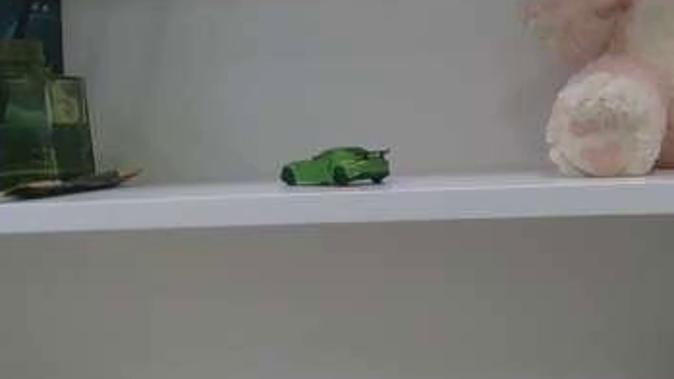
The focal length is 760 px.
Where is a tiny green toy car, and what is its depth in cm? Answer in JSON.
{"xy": [346, 167], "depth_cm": 48.8}
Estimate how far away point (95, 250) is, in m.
0.74
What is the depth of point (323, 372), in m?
0.73
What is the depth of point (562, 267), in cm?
67.7
